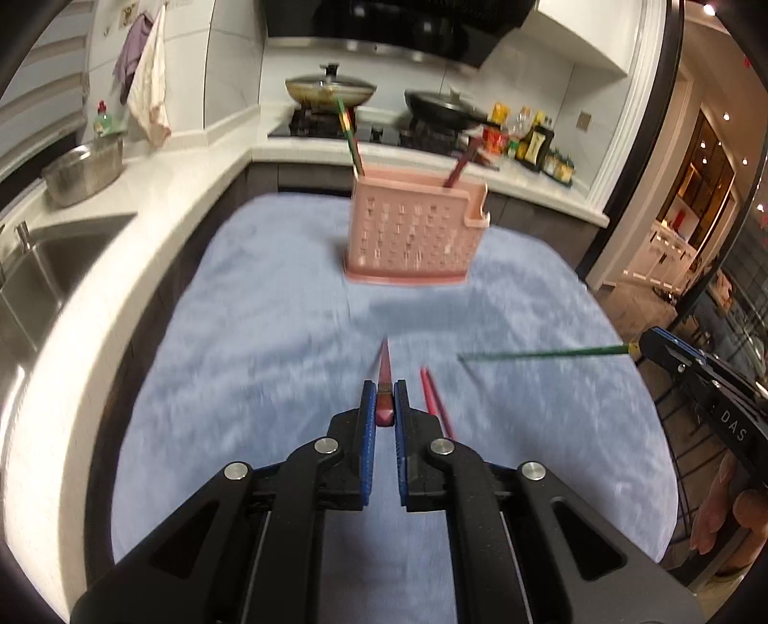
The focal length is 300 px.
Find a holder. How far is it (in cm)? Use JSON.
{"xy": [413, 235], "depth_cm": 36.1}
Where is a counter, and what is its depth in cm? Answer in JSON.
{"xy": [182, 182], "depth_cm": 44.8}
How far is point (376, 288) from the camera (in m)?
0.40
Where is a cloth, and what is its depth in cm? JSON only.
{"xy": [269, 335], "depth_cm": 30.8}
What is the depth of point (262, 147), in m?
0.65
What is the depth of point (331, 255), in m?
0.43
